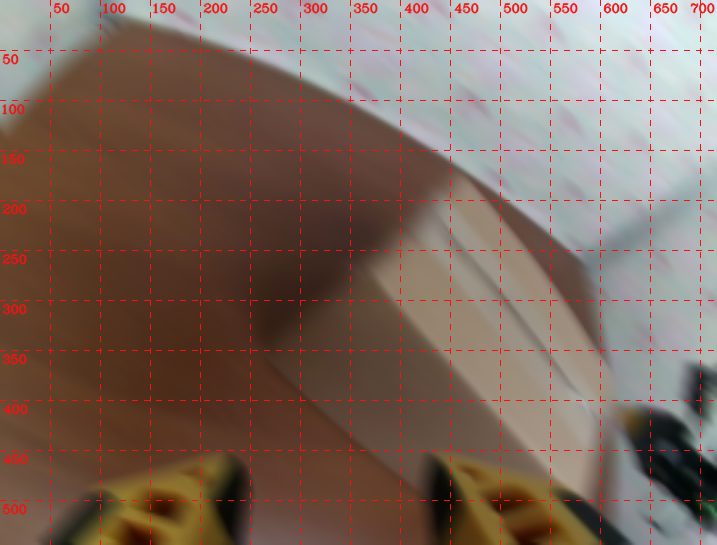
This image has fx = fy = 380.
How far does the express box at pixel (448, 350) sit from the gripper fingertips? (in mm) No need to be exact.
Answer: 105 millimetres
